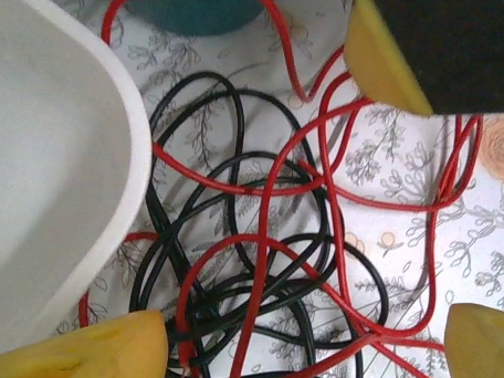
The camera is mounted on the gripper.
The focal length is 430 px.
[request] Would 200 mm of travel straight ahead put the fingertips short of the white tray at (46, 155)?
[reply] No
[request] Is my hand over to the right of the white tray at (46, 155)?
[reply] Yes
